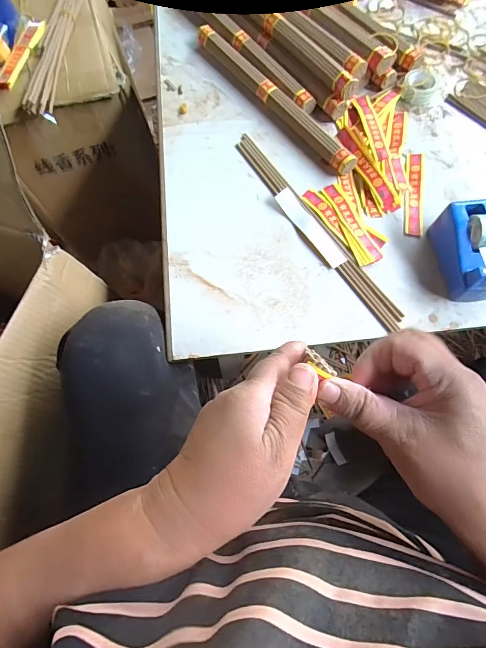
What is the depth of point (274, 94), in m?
0.50
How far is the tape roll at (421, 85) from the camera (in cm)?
51.3
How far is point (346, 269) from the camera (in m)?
0.44
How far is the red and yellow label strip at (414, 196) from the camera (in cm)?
46.3
